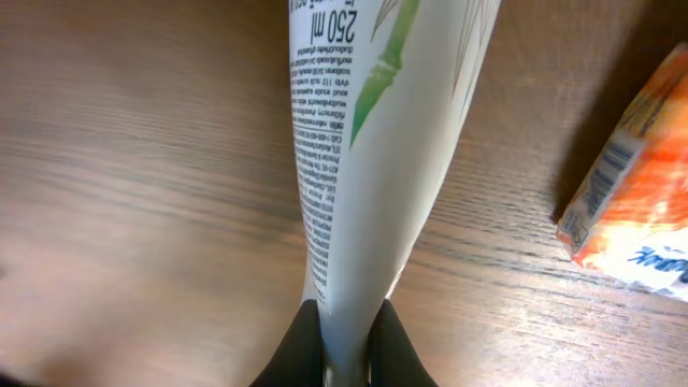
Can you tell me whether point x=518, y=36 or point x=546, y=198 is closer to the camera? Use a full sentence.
Looking at point x=518, y=36 and point x=546, y=198, what sits nearer the lens is point x=518, y=36.
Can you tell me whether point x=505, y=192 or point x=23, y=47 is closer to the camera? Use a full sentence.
Looking at point x=505, y=192 and point x=23, y=47, what sits nearer the lens is point x=505, y=192.
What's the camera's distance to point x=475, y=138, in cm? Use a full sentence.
Point x=475, y=138 is at a depth of 13.9 cm.
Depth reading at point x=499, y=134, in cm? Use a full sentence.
The depth of point x=499, y=134 is 13.6 cm.
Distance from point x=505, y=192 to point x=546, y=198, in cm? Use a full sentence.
Point x=546, y=198 and point x=505, y=192 sit about 1.6 cm from each other.
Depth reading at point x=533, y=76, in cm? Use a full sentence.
In this image, the depth of point x=533, y=76 is roughly 12.4 cm.
